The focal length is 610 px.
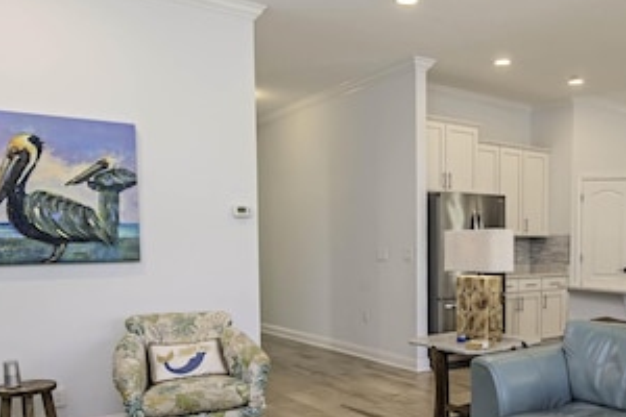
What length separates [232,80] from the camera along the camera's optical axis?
480cm

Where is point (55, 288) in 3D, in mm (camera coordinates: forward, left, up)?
(4172, 1575, -532)

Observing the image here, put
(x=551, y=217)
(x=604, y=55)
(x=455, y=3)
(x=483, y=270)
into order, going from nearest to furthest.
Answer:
(x=483, y=270), (x=455, y=3), (x=604, y=55), (x=551, y=217)

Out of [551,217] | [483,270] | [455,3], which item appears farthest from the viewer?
[551,217]

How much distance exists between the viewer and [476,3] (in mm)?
4504

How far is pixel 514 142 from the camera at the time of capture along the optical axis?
7.42m

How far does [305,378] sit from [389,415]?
150 centimetres

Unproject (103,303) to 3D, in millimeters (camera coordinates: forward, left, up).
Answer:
(4296, 1339, -649)

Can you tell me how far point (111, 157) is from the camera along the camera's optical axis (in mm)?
4336

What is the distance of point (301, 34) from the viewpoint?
5.42m

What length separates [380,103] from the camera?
20.9ft

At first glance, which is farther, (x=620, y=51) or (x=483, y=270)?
(x=620, y=51)

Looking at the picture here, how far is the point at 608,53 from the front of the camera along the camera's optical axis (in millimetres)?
5382

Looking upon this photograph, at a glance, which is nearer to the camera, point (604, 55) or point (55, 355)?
point (55, 355)

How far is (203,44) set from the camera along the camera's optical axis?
4.73 m

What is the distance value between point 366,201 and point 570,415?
4068mm

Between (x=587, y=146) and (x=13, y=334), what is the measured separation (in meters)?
6.07

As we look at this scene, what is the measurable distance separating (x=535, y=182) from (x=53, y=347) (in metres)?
5.32

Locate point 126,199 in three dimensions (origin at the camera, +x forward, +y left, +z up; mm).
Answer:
(4367, 1186, 33)

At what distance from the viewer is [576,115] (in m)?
7.01

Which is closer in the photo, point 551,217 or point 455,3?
point 455,3

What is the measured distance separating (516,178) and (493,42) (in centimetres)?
206

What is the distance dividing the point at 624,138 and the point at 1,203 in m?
6.42
